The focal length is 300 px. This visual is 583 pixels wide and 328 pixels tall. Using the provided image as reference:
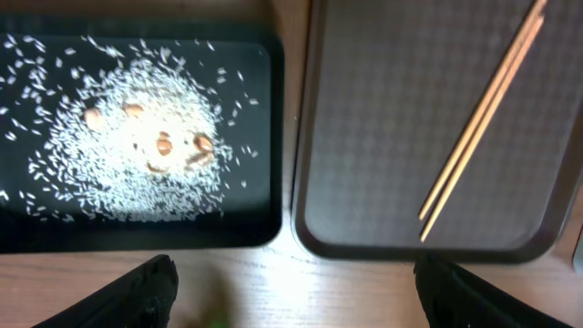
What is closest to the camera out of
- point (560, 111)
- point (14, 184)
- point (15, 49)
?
point (15, 49)

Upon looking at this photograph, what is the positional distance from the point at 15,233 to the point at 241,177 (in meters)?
0.21

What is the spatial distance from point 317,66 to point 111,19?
169 millimetres

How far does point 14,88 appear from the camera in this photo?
0.25m

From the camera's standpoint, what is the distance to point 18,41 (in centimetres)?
23.8

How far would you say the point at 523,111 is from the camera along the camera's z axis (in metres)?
0.29

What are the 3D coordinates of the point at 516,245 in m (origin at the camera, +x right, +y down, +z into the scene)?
(0.254, 0.092, 0.334)

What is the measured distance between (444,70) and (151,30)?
0.856 ft

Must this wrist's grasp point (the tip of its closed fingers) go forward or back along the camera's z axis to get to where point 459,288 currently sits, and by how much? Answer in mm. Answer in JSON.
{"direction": "back", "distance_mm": 26}

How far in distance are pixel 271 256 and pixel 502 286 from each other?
0.916ft

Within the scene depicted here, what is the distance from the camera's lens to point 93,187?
10.74 inches

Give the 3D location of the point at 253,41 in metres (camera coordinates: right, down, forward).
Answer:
(-0.034, -0.106, 0.253)

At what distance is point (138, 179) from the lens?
0.27m

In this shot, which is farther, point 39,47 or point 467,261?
point 467,261

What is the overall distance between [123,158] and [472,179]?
1.132ft

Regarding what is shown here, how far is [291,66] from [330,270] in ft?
0.71

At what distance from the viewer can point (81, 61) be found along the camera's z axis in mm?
246

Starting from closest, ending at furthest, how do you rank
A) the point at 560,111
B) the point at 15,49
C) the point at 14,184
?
the point at 15,49
the point at 14,184
the point at 560,111

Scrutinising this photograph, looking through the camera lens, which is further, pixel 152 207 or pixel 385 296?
pixel 385 296

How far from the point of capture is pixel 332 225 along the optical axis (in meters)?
0.31

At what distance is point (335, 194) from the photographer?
0.30 metres

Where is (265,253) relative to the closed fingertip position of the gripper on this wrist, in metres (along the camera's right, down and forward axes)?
(-0.029, 0.060, 0.216)

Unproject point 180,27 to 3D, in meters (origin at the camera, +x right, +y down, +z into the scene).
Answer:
(-0.092, -0.111, 0.239)

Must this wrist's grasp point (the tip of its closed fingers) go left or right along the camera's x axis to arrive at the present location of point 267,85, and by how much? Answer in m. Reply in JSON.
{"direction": "left", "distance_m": 0.023}

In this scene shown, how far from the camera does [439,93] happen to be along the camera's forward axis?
28.2 centimetres

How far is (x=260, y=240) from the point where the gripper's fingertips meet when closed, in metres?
0.18
